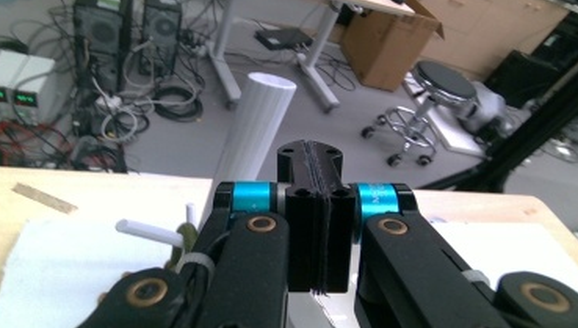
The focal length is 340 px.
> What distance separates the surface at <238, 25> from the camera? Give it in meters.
~2.28 m
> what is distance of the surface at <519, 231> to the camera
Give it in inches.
~24 in
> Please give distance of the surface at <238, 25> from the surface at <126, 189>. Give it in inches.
~84 in
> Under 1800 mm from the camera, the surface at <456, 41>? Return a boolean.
false
